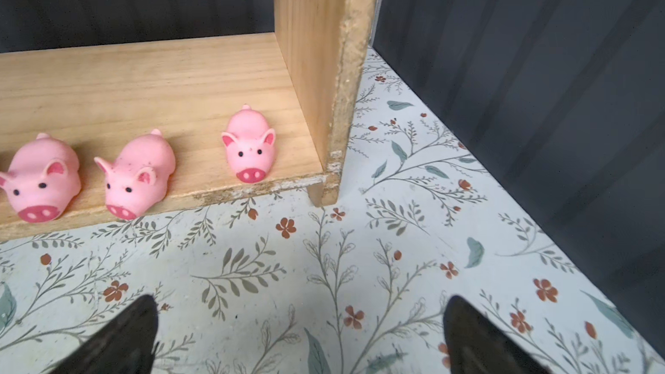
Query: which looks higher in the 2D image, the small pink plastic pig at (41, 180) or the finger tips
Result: the small pink plastic pig at (41, 180)
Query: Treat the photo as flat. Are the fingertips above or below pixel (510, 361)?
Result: above
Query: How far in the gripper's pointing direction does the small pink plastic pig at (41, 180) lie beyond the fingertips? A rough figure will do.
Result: about 3 inches
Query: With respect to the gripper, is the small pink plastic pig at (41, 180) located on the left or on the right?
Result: left
